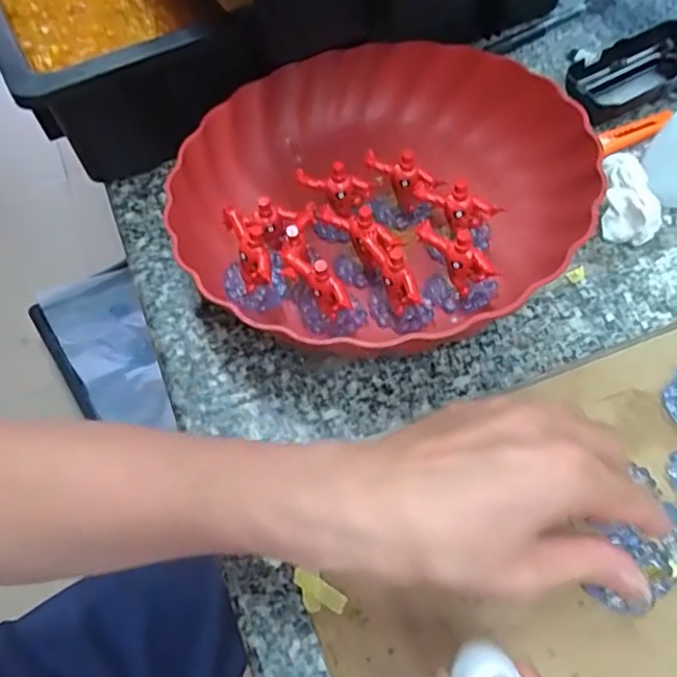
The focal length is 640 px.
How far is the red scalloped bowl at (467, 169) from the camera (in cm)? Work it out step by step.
Opposite edges: (164, 187), (606, 187)
Real size ≈ 27.4 cm
Size in the image = 606 - 164 = 442 px
Distance from the camera = focal length × real size / size in the image = 640 × 27.4 / 442 = 39.7 cm
